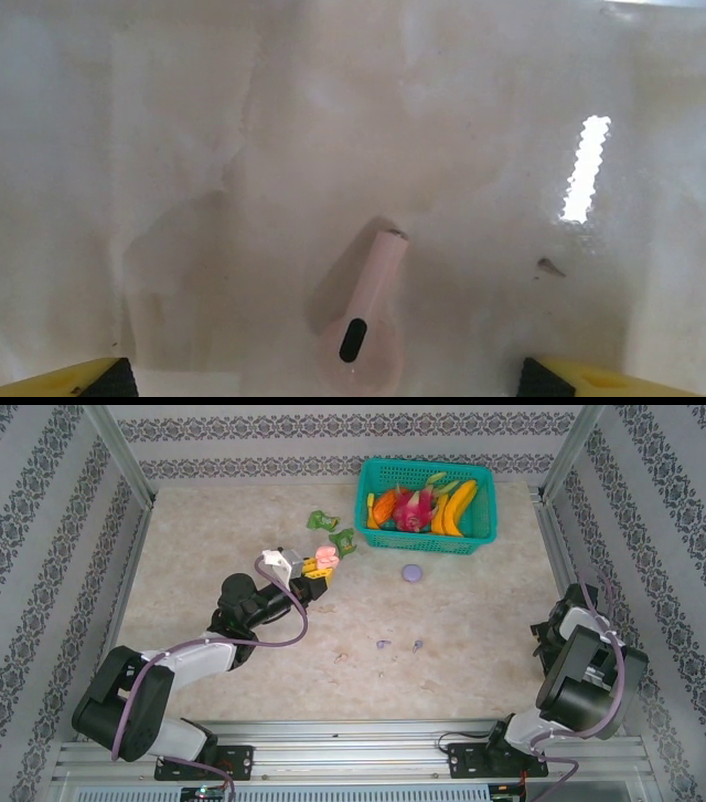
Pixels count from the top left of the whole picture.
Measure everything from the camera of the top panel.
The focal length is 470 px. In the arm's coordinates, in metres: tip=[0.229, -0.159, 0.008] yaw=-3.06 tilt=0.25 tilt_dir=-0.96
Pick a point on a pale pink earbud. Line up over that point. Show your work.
Pale pink earbud: pixel (364, 325)
Spot straight below the gripper: (330, 374)
Error right in the image: about 0.006 m
Error up in the image: about 0.015 m
Image right, in the arm's axes = (cos(yaw), sin(yaw)) = (cos(-3.06), sin(-3.06)) = (-0.997, -0.082)
Image up, in the arm's axes = (-sin(yaw), cos(yaw)) = (0.082, -0.997)
Move = error right * image right + error up * image up = 0.006 * (-0.997, -0.082) + 0.015 * (0.082, -0.997) = (-0.005, -0.015) m
Goal = tip + move = (0.229, -0.159) + (-0.005, -0.015) = (0.224, -0.174) m
Length of the move = sqrt((-0.005)^2 + (-0.015)^2) = 0.016 m
Lined up already (within 0.02 m)? 0.016 < 0.02, so yes
